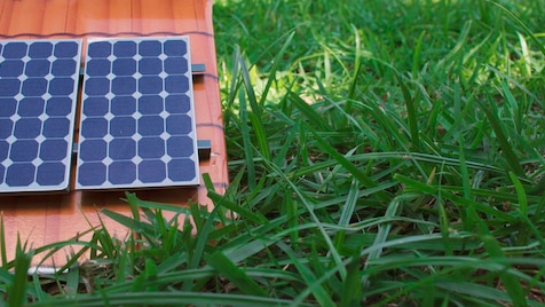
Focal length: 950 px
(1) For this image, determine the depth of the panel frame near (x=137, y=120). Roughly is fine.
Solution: 59 cm
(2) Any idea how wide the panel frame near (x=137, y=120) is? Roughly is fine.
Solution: 7 cm
